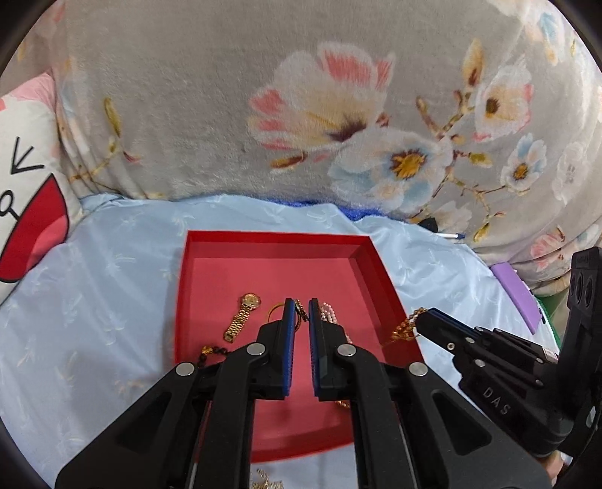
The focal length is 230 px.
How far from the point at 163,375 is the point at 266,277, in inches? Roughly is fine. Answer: around 7 inches
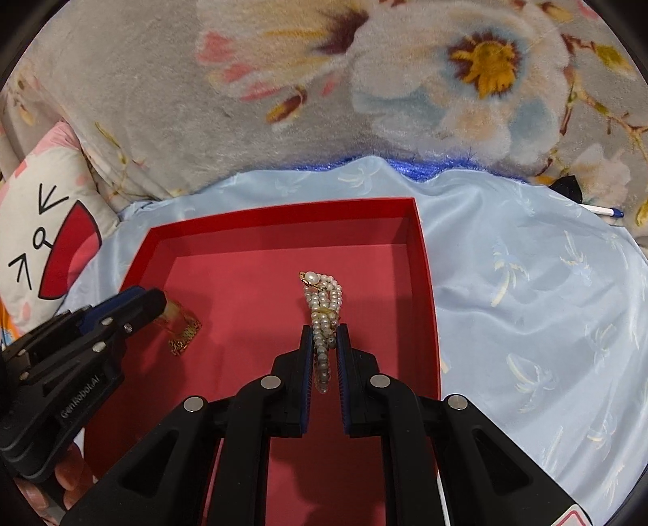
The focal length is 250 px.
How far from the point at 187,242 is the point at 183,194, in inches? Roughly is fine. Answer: around 7 inches
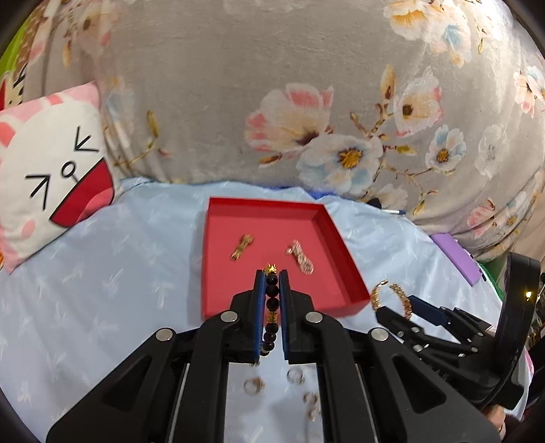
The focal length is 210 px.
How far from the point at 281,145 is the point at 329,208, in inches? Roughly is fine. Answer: around 7 inches
